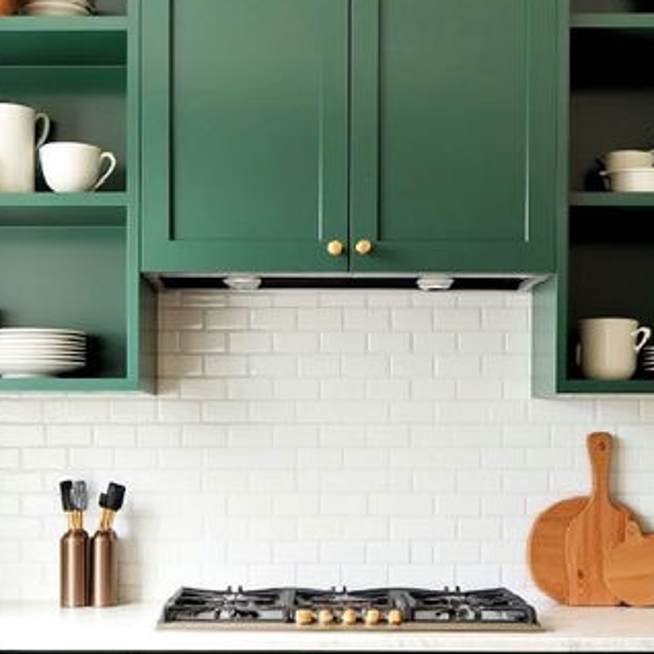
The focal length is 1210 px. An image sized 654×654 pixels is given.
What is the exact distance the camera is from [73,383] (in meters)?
2.98

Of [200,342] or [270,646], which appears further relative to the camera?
[200,342]

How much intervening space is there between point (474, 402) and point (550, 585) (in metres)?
0.53

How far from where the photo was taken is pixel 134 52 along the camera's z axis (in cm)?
295

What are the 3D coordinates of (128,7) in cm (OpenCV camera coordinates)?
(-47, -76, 301)

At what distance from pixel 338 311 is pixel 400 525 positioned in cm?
60

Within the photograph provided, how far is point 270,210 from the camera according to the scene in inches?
114

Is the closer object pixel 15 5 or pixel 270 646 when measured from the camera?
pixel 270 646

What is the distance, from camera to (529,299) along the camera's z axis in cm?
324

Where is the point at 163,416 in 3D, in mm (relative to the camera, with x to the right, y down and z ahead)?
(-435, 242, 3260)

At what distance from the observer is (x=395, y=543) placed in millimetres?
3206

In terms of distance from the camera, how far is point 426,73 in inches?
115

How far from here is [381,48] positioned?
2.93m

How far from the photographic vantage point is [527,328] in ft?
10.6

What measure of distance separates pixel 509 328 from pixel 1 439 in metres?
1.39

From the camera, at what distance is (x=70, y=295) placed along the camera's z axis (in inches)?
130

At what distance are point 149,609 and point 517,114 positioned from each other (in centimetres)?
152

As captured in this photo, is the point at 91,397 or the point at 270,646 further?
the point at 91,397

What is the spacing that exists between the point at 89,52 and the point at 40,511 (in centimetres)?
120

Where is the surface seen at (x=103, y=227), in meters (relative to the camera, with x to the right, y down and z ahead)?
(-0.59, -0.26, 3.30)

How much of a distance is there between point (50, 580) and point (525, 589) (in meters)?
1.27
